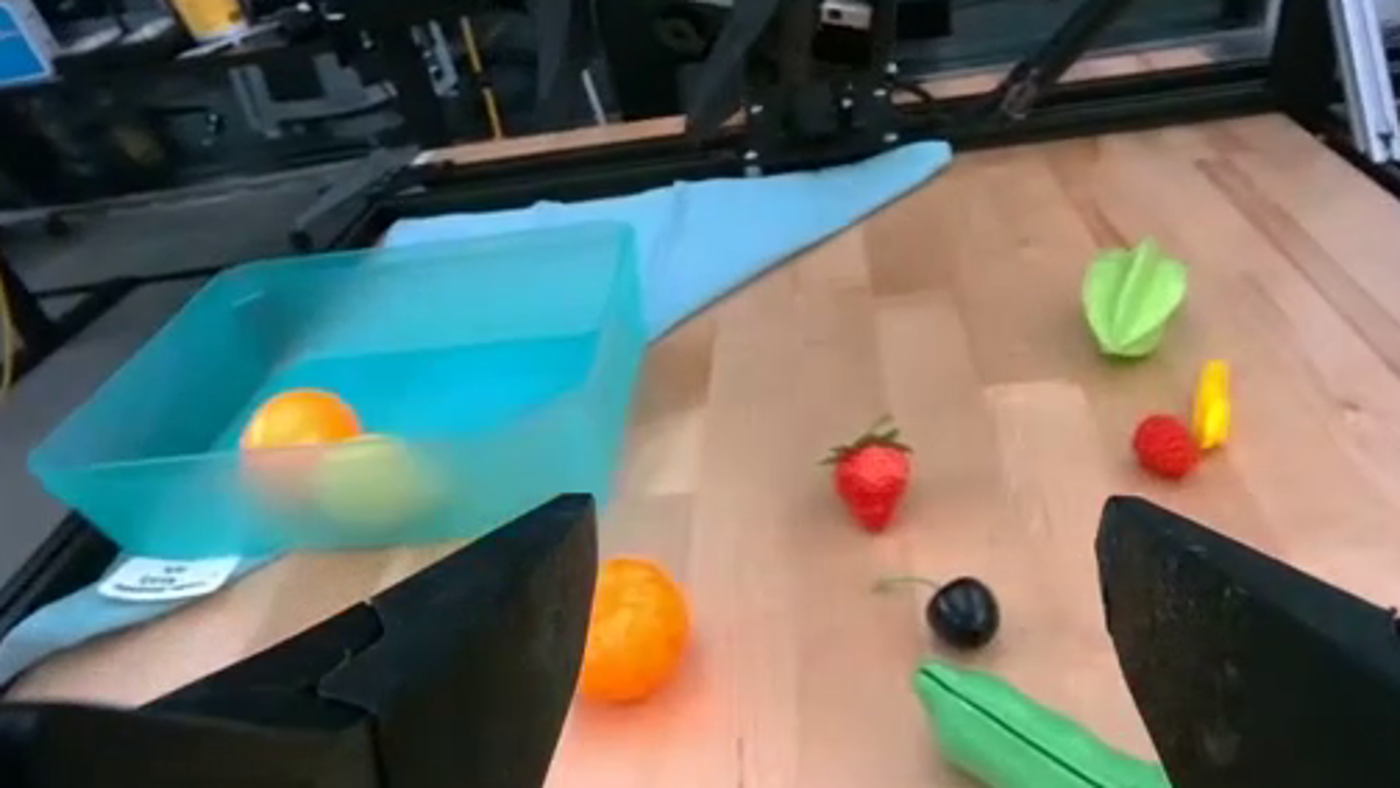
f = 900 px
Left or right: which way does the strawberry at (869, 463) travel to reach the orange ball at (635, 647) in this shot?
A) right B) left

B

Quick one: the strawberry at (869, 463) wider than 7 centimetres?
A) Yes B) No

B

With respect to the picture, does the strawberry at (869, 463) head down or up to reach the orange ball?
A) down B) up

A

